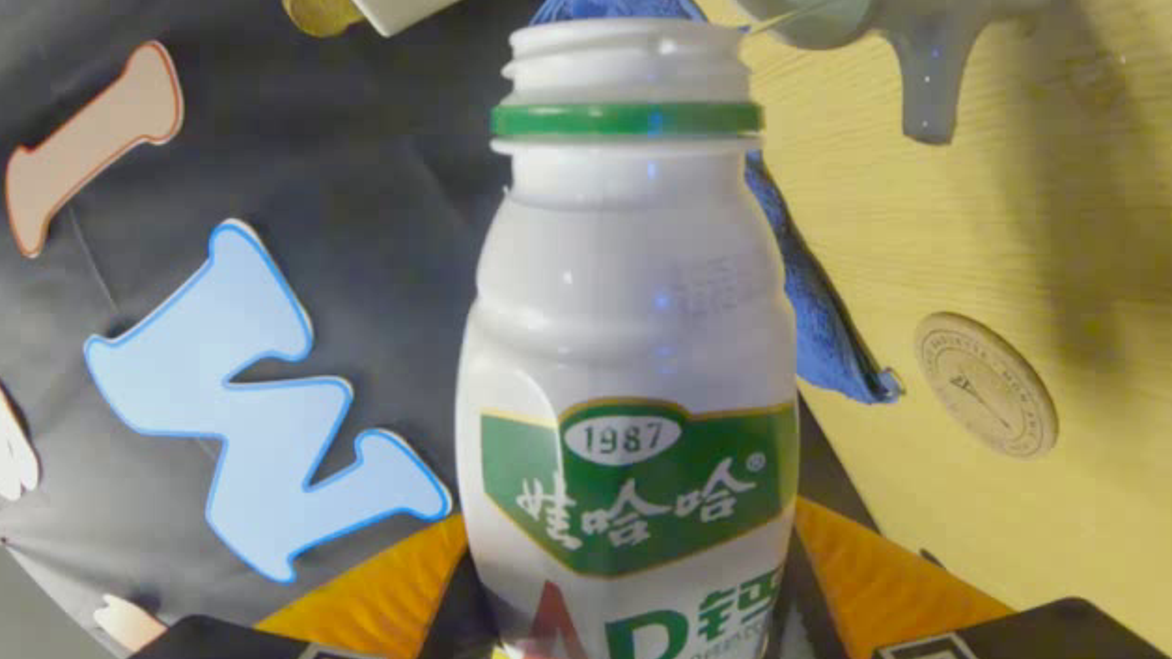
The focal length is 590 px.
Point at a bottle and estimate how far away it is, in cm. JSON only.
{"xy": [629, 394], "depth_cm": 7.1}
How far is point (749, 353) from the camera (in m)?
0.078
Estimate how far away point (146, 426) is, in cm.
48.7
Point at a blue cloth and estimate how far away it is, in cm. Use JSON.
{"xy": [837, 366], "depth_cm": 37.5}
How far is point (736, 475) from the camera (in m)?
0.076
